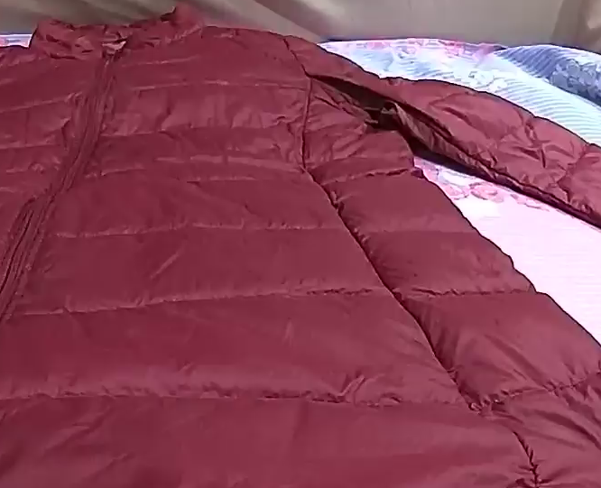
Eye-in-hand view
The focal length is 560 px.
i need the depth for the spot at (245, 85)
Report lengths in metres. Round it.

The distance from the camera to the spot at (245, 85) is 0.53 metres.

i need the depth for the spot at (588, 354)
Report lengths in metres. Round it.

The distance from the camera to the spot at (588, 354) is 0.28 metres.

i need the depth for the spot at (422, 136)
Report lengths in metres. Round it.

The distance from the camera to the spot at (422, 136) is 0.53 metres.

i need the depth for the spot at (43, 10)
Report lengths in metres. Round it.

The distance from the camera to the spot at (43, 10) is 0.60 metres.

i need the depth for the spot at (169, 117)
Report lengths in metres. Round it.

The distance from the camera to the spot at (169, 117) is 0.47 metres.

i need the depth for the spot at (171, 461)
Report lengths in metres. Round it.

The distance from the camera to the spot at (171, 461) is 0.19 metres.

